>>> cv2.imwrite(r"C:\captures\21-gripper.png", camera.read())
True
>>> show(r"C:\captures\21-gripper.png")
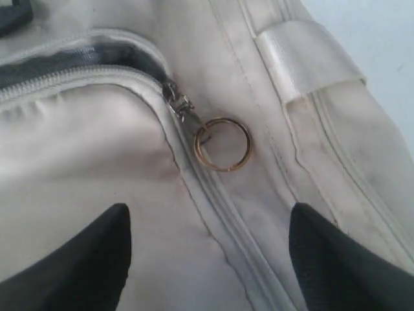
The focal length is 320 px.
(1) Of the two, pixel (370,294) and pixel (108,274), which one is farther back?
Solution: pixel (108,274)
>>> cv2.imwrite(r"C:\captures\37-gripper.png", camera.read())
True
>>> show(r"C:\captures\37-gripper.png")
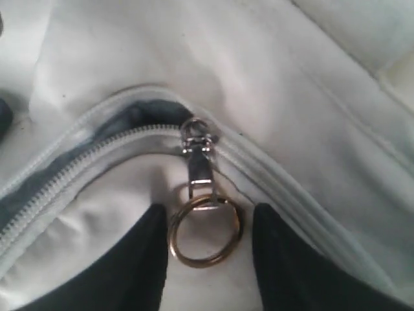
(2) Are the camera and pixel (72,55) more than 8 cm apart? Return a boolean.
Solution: true
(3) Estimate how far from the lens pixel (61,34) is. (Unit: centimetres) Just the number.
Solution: 11.6
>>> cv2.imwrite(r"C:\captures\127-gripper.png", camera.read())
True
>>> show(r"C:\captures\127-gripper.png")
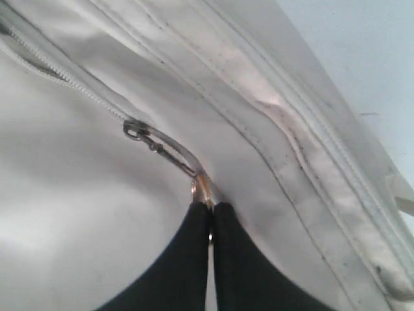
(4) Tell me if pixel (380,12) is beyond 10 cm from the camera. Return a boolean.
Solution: true
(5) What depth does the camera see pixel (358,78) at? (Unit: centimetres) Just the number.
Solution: 25.0
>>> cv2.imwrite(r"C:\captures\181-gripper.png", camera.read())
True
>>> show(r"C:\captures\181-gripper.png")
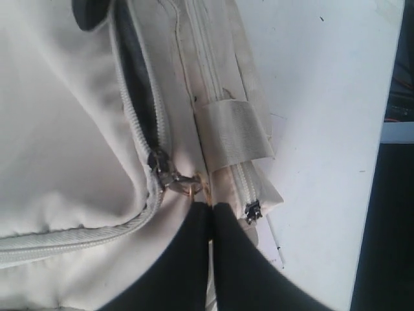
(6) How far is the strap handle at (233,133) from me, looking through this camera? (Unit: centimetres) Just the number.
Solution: 21.5
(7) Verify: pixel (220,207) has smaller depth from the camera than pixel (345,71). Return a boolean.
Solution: true
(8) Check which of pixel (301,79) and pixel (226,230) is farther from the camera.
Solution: pixel (301,79)
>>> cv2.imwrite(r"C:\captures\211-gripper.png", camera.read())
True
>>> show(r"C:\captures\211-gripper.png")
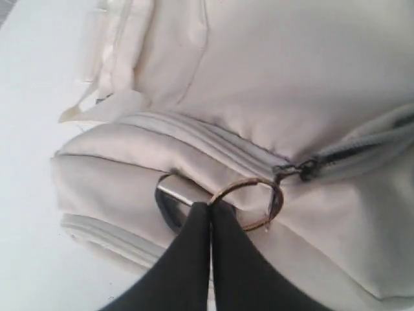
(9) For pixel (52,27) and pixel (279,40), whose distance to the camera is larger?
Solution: pixel (52,27)
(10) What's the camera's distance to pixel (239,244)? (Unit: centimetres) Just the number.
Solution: 8.6
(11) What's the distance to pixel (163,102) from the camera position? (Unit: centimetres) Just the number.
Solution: 32.3
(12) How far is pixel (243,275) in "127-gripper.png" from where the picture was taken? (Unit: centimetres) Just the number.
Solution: 7.2
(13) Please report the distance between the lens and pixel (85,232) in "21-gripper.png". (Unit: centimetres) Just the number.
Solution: 9.3
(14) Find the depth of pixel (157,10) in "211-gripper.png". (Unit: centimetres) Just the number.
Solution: 34.2
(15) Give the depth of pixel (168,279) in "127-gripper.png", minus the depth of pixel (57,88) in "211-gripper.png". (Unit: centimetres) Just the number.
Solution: -42.2
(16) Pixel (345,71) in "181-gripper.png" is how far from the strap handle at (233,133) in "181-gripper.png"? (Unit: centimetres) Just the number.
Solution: 20.4
